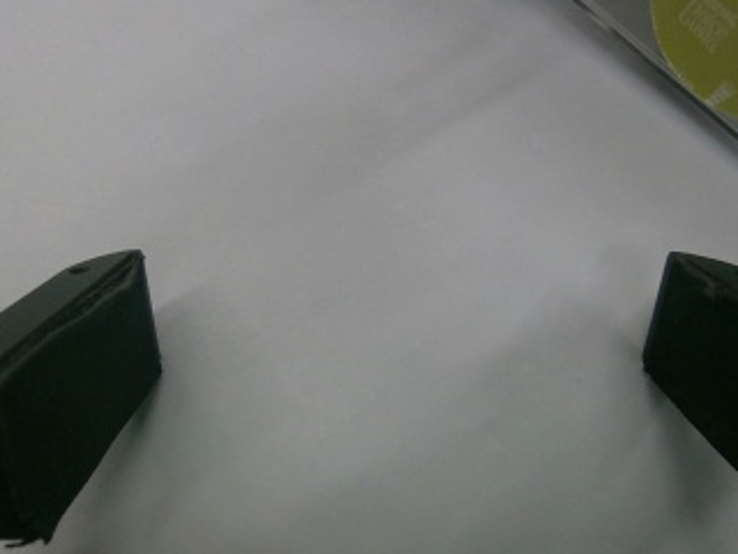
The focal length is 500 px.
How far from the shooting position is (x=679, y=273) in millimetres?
79

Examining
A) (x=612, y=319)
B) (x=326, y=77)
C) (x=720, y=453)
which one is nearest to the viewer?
(x=720, y=453)

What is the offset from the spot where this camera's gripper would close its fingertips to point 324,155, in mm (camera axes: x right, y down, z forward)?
(-20, -35, 1)

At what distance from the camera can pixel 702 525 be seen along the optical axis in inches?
3.04

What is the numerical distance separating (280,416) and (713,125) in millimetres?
119

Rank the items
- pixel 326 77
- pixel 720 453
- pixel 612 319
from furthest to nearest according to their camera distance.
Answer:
1. pixel 326 77
2. pixel 612 319
3. pixel 720 453

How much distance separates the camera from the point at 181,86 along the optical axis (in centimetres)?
12.2

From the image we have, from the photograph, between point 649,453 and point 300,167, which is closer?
point 649,453

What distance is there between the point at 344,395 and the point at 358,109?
0.067 metres

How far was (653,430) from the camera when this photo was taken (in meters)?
0.083

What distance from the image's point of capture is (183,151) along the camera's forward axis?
115mm

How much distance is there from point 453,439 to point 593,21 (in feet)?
0.372

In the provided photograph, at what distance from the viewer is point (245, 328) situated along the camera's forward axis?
95 millimetres

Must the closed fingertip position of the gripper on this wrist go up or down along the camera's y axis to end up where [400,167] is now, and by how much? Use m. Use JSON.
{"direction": "up", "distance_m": 0.032}

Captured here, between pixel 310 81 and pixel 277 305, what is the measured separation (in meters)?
0.058

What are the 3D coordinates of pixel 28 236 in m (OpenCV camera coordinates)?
(-0.065, -0.008, 0.096)

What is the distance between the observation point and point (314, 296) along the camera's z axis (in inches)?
4.03

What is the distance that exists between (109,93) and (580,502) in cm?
13.6

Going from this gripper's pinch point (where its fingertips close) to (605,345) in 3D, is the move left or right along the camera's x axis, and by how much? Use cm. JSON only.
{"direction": "right", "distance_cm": 3.7}

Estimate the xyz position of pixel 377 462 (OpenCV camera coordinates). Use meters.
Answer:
(0.001, 0.034, 0.091)

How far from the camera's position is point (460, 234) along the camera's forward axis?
10.7 cm

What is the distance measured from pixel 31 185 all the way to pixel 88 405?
6.8 cm

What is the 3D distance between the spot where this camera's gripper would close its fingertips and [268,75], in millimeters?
68

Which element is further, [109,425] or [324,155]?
[324,155]

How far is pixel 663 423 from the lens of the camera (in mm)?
82

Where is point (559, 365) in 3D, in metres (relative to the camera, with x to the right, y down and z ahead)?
(0.037, 0.017, 0.096)
